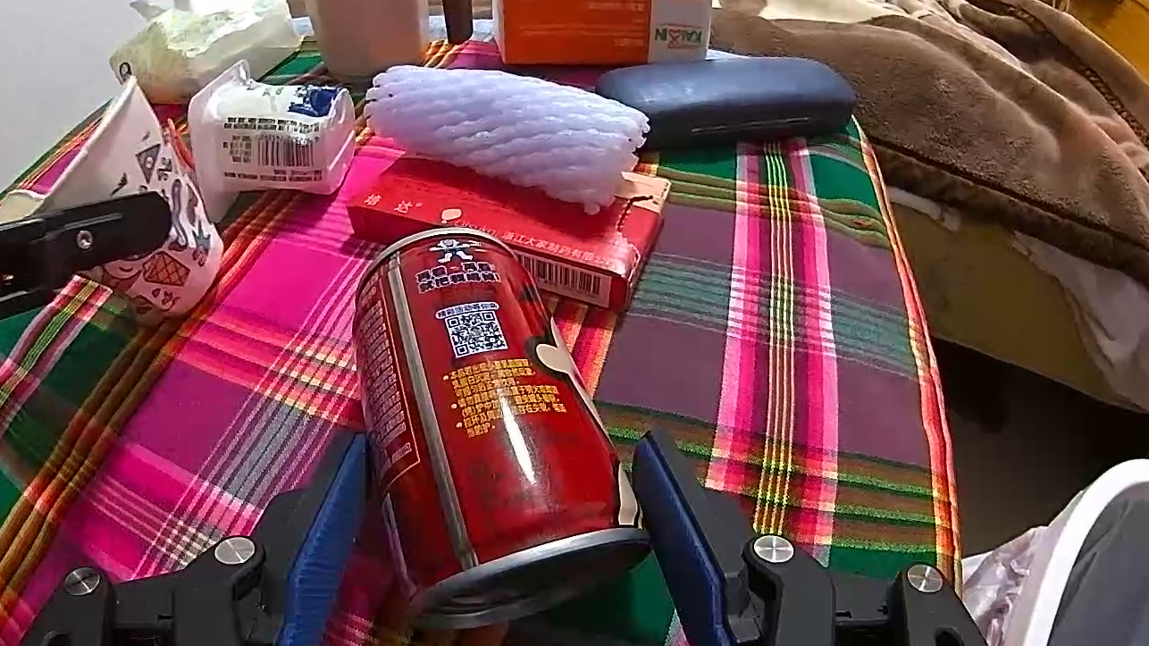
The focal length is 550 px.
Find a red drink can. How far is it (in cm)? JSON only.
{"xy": [507, 498], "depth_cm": 8.6}
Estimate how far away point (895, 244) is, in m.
0.193
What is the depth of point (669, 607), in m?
0.112
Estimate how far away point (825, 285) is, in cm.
17.6
